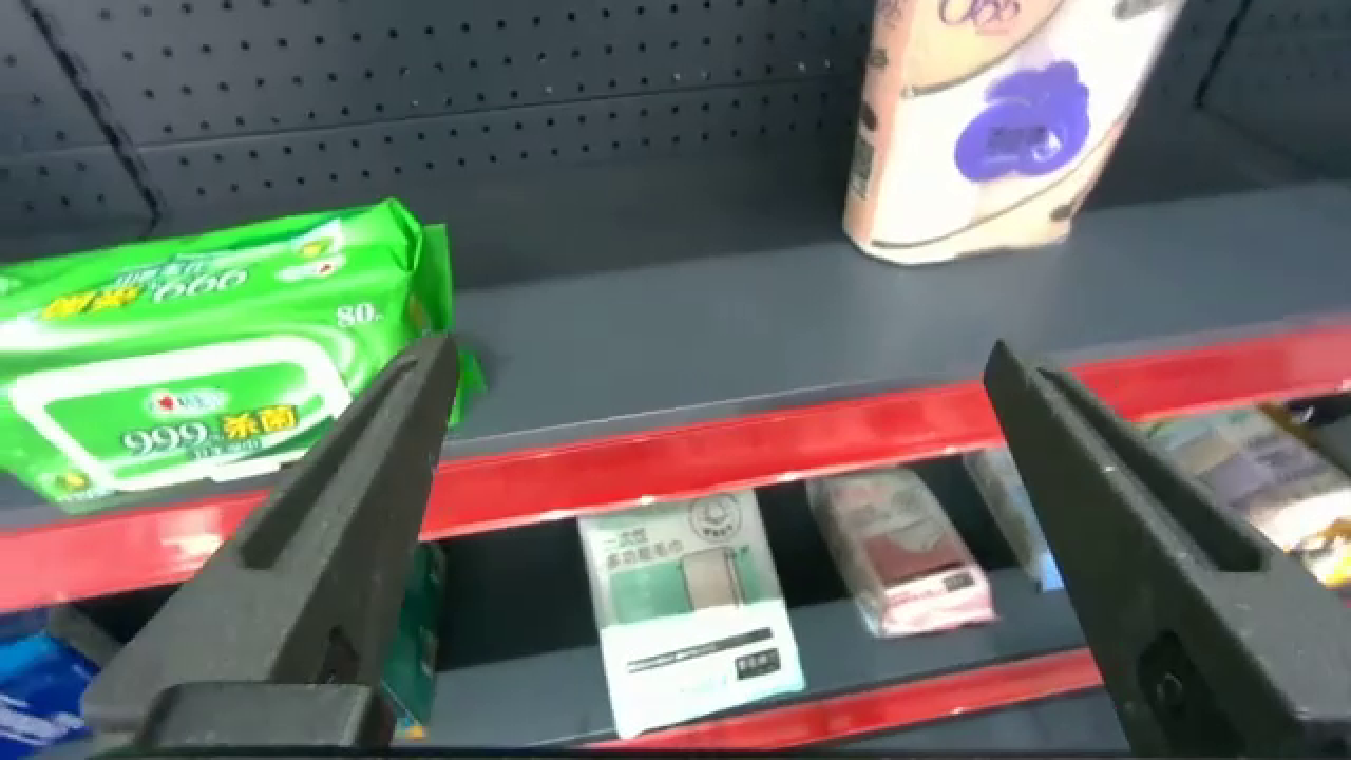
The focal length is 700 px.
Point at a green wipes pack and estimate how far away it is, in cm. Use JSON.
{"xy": [195, 347], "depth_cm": 27.5}
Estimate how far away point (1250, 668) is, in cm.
6.9
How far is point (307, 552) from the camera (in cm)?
8.1
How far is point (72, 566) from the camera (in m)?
0.328
